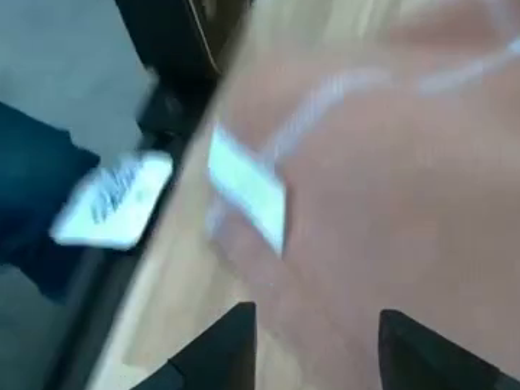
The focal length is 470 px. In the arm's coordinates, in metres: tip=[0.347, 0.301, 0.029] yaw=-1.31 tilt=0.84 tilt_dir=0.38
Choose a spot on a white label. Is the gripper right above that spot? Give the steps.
White label: pixel (244, 192)
Spot straight below the gripper: (325, 356)
Error right in the picture ≈ -0.025 m
Error up in the picture ≈ 0.056 m
Picture right, in the arm's axes = (cos(yaw), sin(yaw)) = (cos(-1.31), sin(-1.31)) = (0.258, -0.966)
Picture up, in the arm's axes = (-sin(yaw), cos(yaw)) = (0.966, 0.258)
Move = error right × picture right + error up × picture up = -0.025 × (0.258, -0.966) + 0.056 × (0.966, 0.258) = (0.048, 0.039) m
Goal = tip + move = (0.347, 0.301) + (0.048, 0.039) = (0.395, 0.340) m
Length of the move = √(0.048² + 0.039²) = 0.062 m
Lined up (within 0.02 m)? 0.062 ≥ 0.02, so no
